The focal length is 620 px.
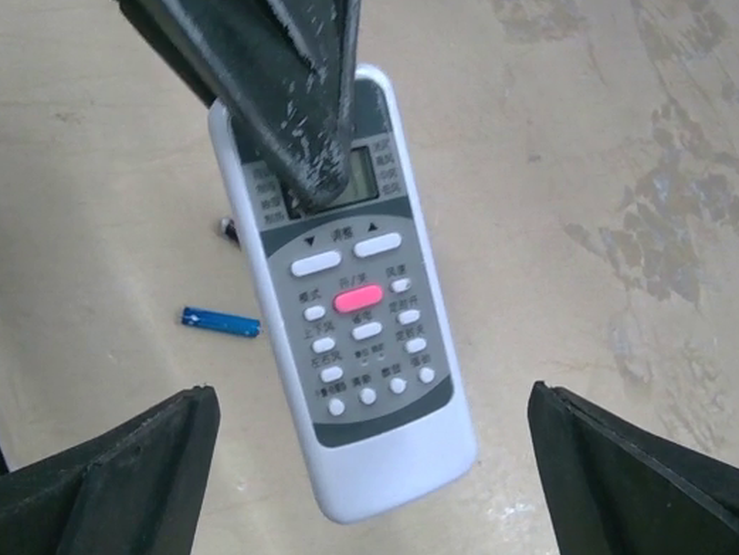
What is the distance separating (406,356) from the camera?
0.186 m

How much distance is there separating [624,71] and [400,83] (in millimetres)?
195

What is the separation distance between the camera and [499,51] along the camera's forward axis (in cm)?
45.8

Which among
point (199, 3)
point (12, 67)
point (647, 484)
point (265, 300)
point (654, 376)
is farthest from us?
point (654, 376)

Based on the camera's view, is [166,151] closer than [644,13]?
Yes

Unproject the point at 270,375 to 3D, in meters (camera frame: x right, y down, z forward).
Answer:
(-0.056, 0.056, 0.352)

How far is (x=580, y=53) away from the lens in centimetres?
47.9

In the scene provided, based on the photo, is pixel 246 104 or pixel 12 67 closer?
pixel 246 104

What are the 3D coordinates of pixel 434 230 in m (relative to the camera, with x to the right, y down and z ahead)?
(0.043, -0.031, 0.403)

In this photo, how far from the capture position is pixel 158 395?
33.4 centimetres

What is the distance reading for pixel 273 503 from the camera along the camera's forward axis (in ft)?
1.097

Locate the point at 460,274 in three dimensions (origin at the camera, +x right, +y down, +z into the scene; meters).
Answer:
(0.059, -0.002, 0.400)

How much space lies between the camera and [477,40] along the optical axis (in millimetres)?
455

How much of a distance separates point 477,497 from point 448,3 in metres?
0.348

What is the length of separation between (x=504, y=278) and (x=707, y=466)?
0.324 meters

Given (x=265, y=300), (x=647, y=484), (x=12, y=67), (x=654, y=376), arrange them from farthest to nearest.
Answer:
(x=654, y=376)
(x=12, y=67)
(x=265, y=300)
(x=647, y=484)

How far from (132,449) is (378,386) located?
97mm

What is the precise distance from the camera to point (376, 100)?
17.4cm

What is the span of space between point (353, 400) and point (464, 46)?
1.138ft

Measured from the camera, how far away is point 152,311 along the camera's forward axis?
13.56 inches

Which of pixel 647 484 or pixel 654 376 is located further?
pixel 654 376

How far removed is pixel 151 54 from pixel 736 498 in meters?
0.398

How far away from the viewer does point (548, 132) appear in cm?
45.0
